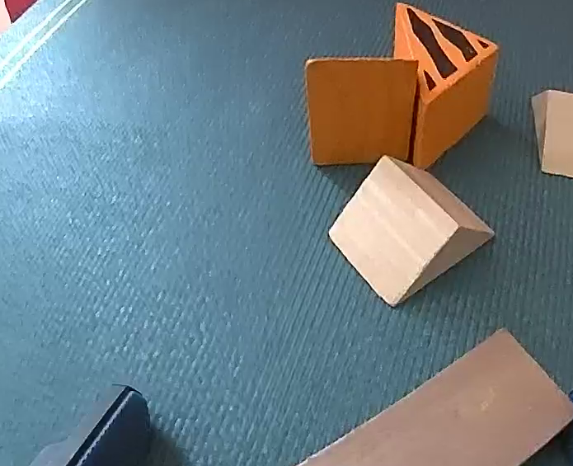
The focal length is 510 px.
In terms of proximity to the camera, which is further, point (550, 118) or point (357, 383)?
point (550, 118)

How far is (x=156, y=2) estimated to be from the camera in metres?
0.244

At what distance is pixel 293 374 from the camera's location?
0.120 meters

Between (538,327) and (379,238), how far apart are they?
4.8 centimetres

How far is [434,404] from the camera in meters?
0.097

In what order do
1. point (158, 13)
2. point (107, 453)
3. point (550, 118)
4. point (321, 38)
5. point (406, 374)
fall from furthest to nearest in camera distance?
point (158, 13) > point (321, 38) > point (550, 118) > point (406, 374) > point (107, 453)

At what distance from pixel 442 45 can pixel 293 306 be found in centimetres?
8.9

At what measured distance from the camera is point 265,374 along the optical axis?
121mm

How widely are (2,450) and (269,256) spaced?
0.095 metres

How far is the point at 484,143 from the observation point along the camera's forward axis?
6.21 inches

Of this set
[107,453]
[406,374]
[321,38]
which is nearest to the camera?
[107,453]

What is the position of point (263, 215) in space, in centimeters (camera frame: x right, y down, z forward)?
(-0.7, -0.5, 15.0)

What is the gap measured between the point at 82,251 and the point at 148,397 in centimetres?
5.5

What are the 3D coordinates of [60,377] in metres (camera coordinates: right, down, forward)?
(-0.063, 0.039, 0.127)

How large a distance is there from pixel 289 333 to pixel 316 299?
12 mm

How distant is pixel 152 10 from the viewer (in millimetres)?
240

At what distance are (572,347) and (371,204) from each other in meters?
0.065

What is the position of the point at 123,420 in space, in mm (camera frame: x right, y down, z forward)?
(-37, 40, 102)

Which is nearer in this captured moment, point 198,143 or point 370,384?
point 370,384

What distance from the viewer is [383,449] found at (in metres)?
0.094

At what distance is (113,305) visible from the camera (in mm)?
139

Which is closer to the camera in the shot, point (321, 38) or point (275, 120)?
point (275, 120)

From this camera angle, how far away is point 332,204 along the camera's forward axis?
150 mm
